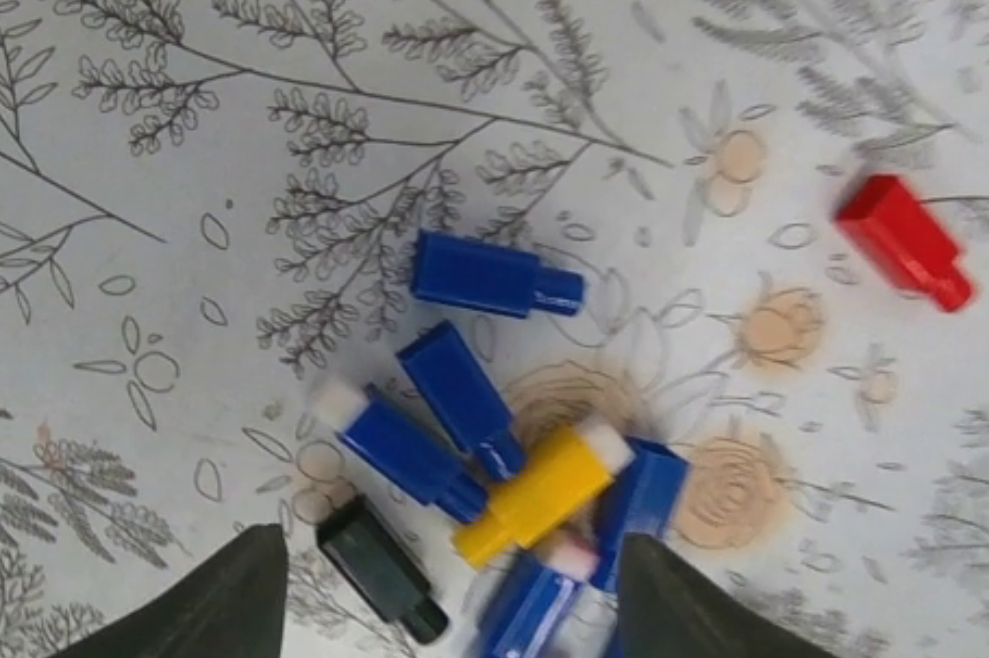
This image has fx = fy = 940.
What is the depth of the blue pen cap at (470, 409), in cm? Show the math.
Real span ~ 3.4 cm
Edges: (422, 337), (514, 474)
Span in pixels = sqrt((514 - 422)**2 + (474 - 337)**2) = 165 px
Depth = focal length * real span / span in pixels = 940 * 3.4 / 165 = 19.4 cm
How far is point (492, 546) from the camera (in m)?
0.195
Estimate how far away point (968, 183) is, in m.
0.205
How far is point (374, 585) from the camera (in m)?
0.188
